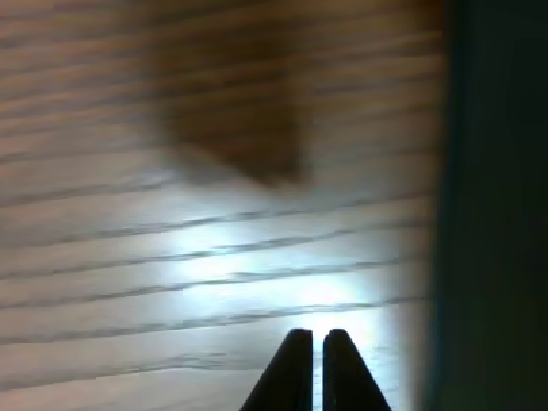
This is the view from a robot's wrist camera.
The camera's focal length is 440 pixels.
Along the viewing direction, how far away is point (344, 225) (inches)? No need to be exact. Depth: 5in.
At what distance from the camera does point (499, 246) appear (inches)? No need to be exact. Maybe 5in.
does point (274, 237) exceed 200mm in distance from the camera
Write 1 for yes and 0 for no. 0
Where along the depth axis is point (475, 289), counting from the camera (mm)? It's 137mm away.
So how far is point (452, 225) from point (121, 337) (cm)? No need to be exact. Around 11cm.
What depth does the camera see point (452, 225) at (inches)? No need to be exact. About 5in from the camera.
